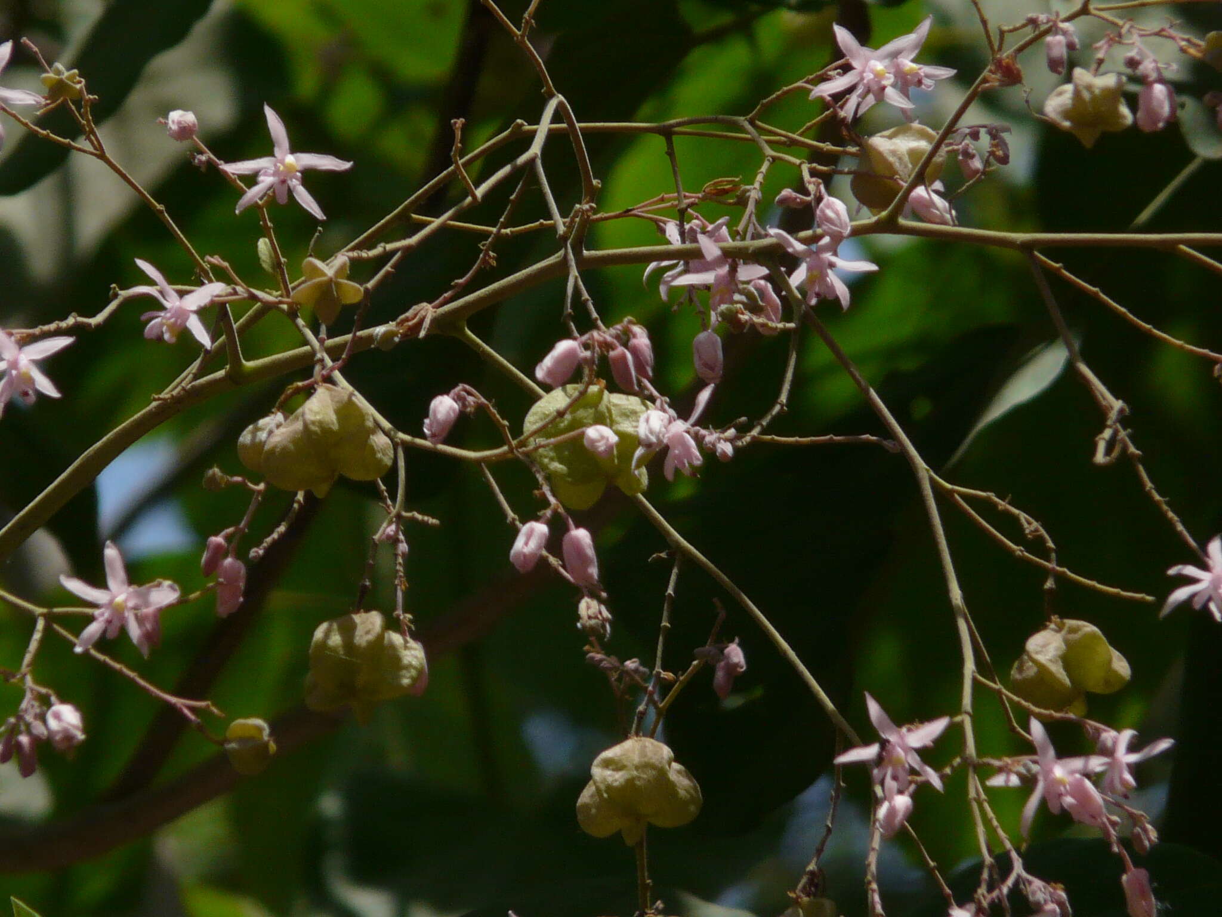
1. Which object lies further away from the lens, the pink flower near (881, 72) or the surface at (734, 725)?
The surface at (734, 725).
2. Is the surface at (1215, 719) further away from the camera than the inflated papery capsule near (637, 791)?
Yes.
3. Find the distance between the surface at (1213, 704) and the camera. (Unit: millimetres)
452mm.
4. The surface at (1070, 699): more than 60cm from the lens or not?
No.
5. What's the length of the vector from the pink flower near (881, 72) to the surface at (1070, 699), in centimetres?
10.9cm.
